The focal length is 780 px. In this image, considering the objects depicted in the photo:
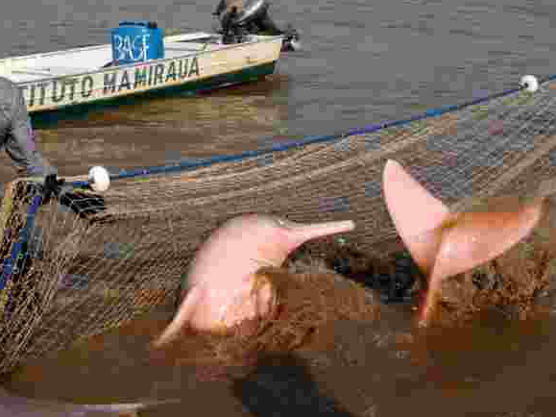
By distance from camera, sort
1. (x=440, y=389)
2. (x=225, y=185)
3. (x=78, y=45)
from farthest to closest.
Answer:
(x=78, y=45) → (x=225, y=185) → (x=440, y=389)

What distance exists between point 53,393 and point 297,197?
9.35 ft

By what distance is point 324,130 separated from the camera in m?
10.5

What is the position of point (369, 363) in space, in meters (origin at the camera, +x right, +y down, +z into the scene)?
(0.56, 0.94, 4.78)

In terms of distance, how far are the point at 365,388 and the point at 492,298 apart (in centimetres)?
139

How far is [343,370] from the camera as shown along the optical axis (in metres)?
4.71

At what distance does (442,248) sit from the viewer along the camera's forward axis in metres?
5.00

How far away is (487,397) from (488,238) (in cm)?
105

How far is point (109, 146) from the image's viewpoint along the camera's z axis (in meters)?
9.54

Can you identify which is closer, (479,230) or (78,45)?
(479,230)

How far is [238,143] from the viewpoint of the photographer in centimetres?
984

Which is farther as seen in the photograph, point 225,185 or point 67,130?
point 67,130

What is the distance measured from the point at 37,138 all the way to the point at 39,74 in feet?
7.97

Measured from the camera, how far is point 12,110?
4349mm

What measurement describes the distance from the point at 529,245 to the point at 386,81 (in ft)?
27.9

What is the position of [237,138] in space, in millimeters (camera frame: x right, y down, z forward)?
(-512, -896, 10063)

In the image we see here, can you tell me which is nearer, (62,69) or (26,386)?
(26,386)

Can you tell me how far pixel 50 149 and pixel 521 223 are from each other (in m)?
6.27

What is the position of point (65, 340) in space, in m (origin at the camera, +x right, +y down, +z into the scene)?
(-1.34, 0.83, 5.11)

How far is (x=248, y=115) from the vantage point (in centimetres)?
1135

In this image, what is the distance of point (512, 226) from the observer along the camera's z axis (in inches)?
195

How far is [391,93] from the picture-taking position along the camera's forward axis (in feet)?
41.1

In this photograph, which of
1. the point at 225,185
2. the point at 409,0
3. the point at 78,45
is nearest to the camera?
the point at 225,185
